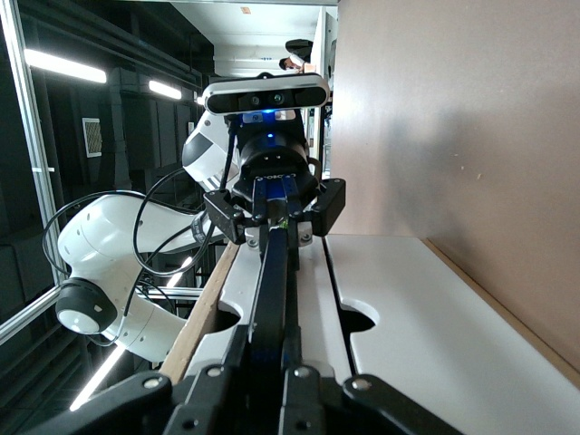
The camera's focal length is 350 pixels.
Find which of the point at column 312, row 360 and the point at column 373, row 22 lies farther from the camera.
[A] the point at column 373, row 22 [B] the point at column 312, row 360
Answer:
A
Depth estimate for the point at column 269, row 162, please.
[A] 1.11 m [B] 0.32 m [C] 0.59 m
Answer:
B
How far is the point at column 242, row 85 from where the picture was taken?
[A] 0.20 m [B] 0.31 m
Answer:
B
